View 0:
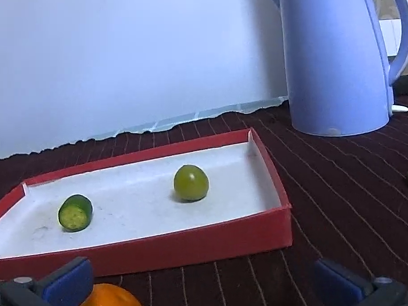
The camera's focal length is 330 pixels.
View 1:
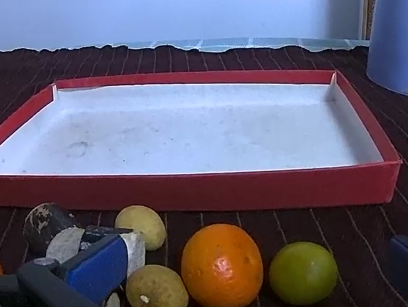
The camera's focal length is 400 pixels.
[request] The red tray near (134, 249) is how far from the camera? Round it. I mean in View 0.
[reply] 9 in
